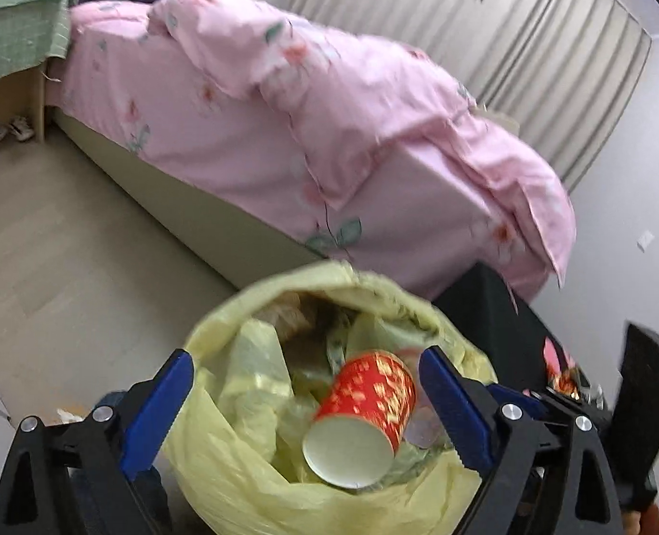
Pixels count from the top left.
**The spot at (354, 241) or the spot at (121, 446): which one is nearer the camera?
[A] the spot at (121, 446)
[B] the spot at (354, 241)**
[A] the spot at (121, 446)

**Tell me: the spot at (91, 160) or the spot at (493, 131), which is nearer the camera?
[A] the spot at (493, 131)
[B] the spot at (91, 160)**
[A] the spot at (493, 131)

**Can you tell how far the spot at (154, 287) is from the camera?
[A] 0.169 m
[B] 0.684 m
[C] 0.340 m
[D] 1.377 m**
[B] 0.684 m

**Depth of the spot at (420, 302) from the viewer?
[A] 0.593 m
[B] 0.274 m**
[B] 0.274 m

